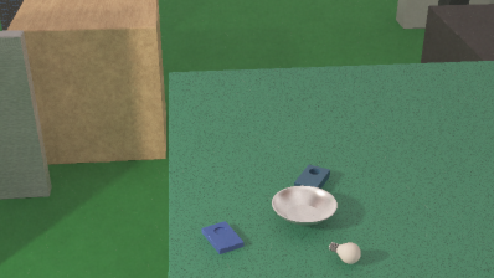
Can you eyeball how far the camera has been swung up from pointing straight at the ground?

~61°

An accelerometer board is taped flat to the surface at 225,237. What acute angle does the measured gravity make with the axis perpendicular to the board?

~4°

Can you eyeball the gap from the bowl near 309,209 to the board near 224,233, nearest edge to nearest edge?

~7.4 centimetres

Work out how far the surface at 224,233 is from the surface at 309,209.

~16.0 centimetres

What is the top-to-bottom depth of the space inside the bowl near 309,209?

~2.3 centimetres

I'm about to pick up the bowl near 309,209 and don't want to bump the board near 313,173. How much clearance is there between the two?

~2.1 centimetres

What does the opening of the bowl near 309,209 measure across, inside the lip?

~10.3 centimetres

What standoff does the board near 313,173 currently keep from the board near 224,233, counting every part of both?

~16.1 centimetres

